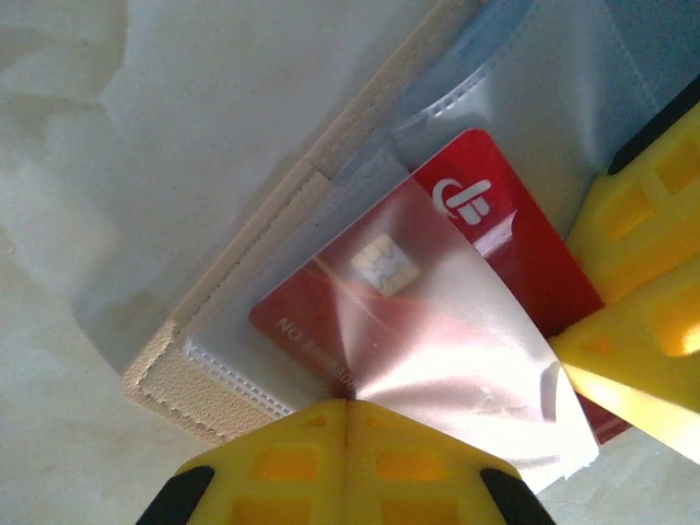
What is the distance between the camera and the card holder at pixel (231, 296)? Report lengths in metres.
0.09
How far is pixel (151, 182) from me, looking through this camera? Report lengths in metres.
0.08
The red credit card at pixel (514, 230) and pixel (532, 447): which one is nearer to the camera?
red credit card at pixel (514, 230)
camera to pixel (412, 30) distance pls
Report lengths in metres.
0.08
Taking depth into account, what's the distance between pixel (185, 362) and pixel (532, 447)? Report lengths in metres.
0.08
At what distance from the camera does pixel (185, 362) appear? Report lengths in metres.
0.09
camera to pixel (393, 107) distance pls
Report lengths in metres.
0.08
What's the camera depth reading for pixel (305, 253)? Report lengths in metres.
0.08
